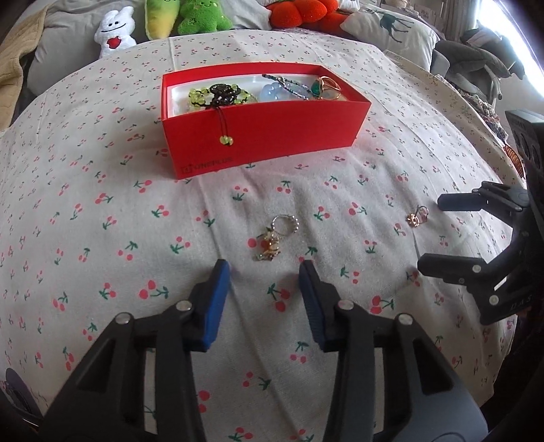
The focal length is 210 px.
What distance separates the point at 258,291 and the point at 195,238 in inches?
1.99

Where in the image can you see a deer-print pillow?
(390, 30)

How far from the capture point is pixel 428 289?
0.11m

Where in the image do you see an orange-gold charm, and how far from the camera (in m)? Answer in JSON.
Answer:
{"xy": [273, 239], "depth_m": 0.133}

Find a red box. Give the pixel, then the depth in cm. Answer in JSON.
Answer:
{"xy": [265, 135], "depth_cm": 15.1}

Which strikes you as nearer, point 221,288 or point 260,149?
point 221,288

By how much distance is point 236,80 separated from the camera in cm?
17.7

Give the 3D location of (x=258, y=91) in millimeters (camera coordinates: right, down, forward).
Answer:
(-5, -117, 175)

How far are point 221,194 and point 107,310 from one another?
11.2cm

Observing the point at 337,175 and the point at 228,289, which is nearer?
the point at 228,289

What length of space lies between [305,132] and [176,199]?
0.377ft

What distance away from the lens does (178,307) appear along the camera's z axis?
0.07 meters

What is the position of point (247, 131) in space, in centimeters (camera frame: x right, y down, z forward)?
(-1.2, -5.9, 14.1)

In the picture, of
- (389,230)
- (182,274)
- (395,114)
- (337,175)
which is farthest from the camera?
(395,114)

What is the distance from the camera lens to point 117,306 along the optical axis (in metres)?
0.10

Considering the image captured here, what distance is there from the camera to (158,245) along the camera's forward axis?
11.8 cm

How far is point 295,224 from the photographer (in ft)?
0.46

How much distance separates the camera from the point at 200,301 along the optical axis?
0.262ft

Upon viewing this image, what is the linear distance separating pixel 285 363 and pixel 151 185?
0.491 ft

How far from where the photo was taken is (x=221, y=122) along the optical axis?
12.7 centimetres
